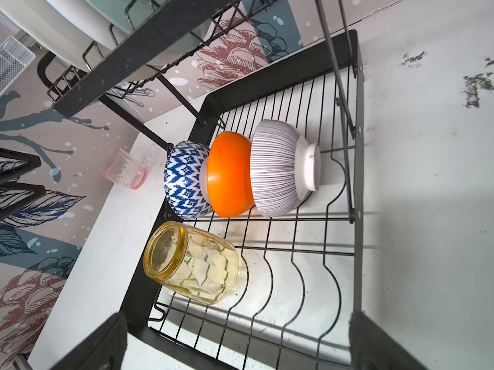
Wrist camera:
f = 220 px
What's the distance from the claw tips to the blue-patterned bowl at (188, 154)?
24.9 centimetres.

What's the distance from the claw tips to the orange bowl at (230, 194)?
18.3 centimetres.

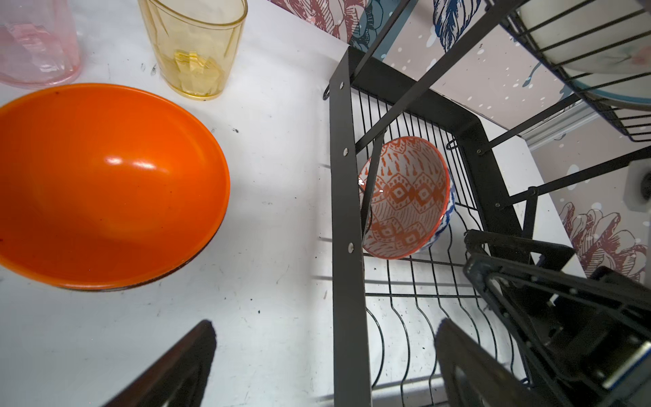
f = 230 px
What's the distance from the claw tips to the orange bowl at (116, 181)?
17.1 centimetres.

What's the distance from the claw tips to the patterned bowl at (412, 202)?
20.0 centimetres.

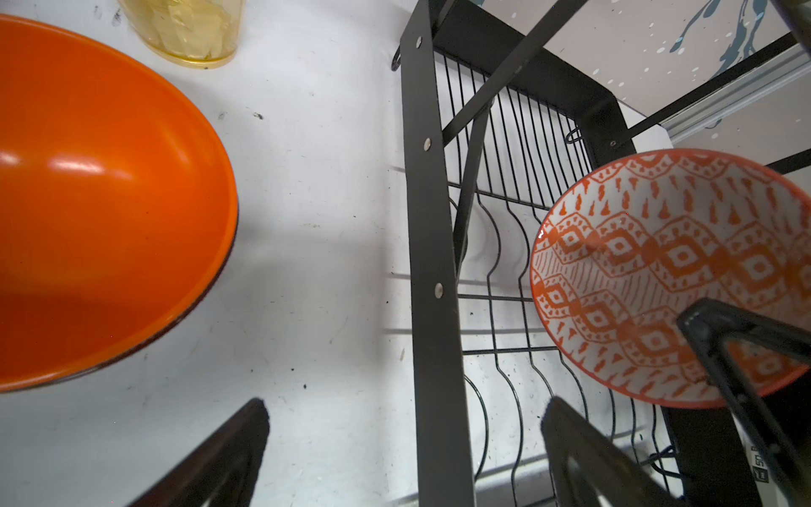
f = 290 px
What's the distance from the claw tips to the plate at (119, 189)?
15.8 centimetres.

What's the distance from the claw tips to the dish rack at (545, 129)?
35.8 centimetres.

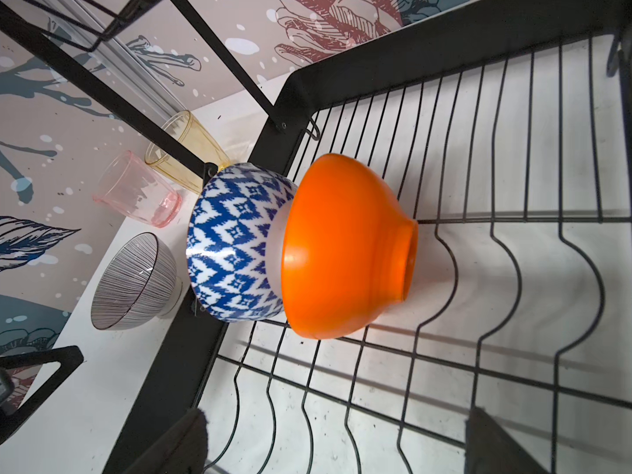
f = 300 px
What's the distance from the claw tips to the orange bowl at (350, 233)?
8.0 centimetres.

